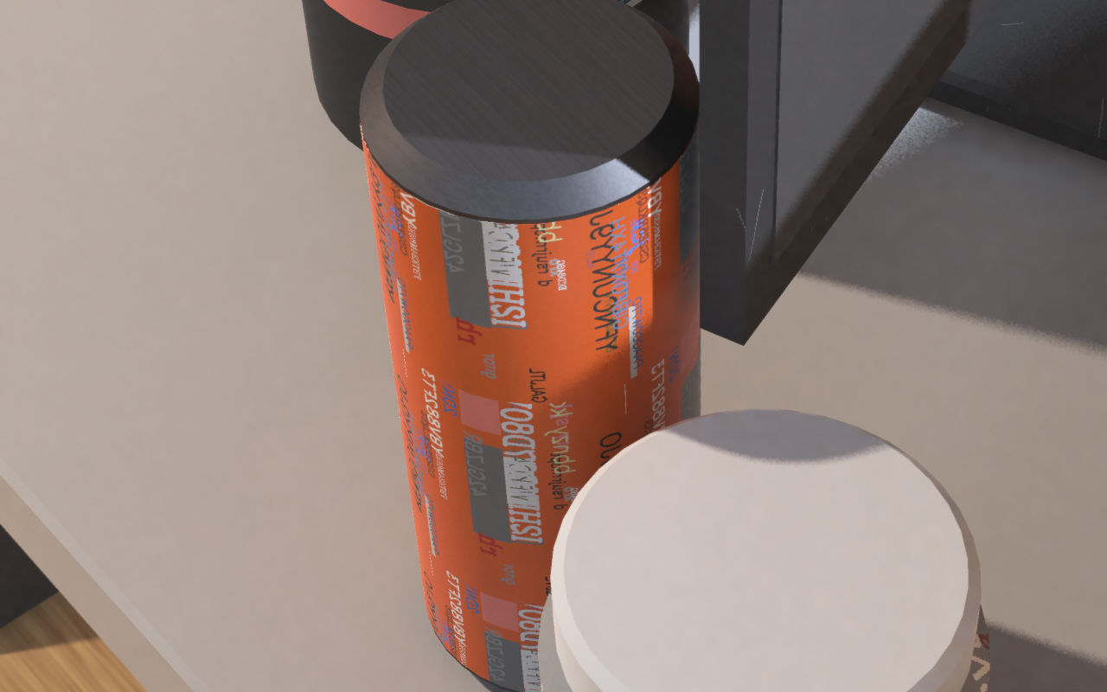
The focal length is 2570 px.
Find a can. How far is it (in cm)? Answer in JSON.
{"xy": [528, 285], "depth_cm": 39.2}
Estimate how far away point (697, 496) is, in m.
0.387
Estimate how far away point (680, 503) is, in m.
0.386
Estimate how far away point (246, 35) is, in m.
0.609
